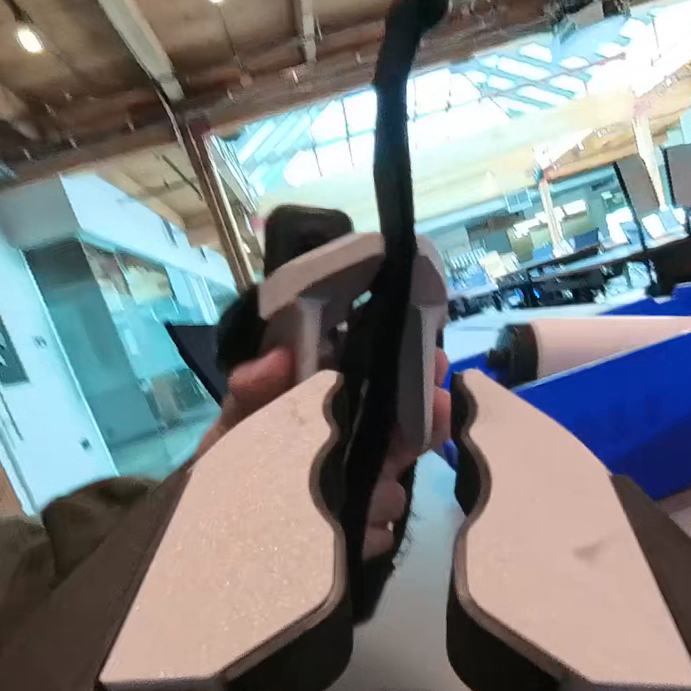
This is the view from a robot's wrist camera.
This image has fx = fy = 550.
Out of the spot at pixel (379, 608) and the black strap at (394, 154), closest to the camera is the black strap at (394, 154).
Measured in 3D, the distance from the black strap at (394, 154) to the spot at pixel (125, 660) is 11.0 cm.
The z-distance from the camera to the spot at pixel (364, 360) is 15.1 cm.
